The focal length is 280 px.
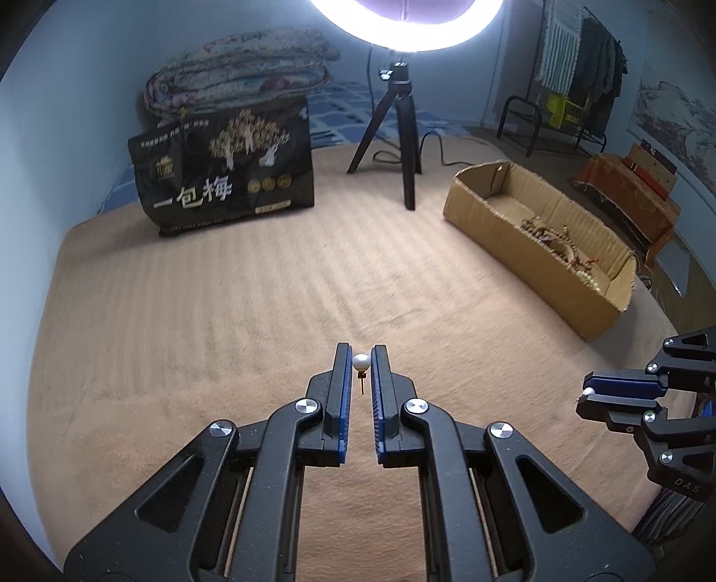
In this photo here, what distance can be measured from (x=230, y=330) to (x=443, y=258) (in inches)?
9.24

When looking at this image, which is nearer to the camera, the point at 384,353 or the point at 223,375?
the point at 384,353

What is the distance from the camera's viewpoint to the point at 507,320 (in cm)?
24.8

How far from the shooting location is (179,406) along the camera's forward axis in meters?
0.175

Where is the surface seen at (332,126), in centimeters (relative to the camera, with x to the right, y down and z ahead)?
(-6.9, -40.5, 63.3)

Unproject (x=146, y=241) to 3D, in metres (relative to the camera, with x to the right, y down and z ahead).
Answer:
(-0.303, -0.059, 0.303)

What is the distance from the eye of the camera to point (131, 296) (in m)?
0.241

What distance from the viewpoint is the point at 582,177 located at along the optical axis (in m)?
1.200

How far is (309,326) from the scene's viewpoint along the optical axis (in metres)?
0.238

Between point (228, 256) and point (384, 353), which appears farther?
point (228, 256)

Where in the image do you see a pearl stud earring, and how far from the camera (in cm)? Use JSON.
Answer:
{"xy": [360, 361], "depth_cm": 11.9}

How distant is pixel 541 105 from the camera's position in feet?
4.940

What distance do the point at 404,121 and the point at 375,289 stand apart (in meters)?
0.229

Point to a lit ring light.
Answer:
(407, 26)

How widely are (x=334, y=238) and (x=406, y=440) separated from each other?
10.55 inches

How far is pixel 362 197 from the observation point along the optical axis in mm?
379

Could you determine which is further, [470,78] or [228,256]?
[470,78]

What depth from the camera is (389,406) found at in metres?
0.081

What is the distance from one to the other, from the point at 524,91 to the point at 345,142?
2.254 metres

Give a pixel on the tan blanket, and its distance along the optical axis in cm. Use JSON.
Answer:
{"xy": [202, 291], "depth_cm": 25.5}
